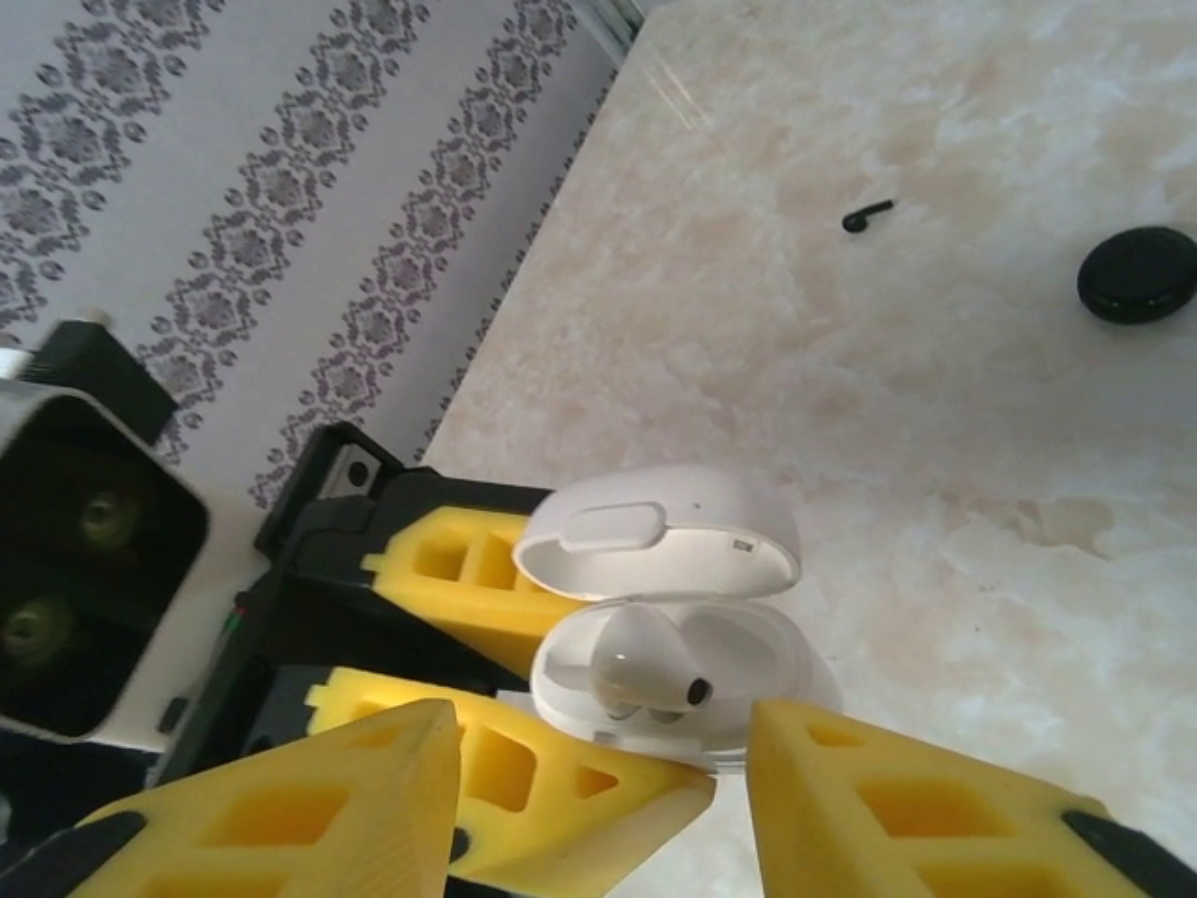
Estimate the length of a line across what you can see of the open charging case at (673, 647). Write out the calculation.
Real span ≈ 4.3 cm
Opposite edges: (632, 470), (701, 765)
Span in pixels = sqrt((701 - 632)^2 + (765 - 470)^2) = 303 px
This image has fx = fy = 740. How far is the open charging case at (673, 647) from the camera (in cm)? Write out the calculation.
Depth = focal length * real span / span in pixels = 740 * 4.3 / 303 = 10.5 cm
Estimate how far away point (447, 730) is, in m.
0.088
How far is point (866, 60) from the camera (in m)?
0.536
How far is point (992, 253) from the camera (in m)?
0.414
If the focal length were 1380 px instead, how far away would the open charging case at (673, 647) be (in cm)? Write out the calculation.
Depth = focal length * real span / span in pixels = 1380 * 4.3 / 303 = 19.6 cm
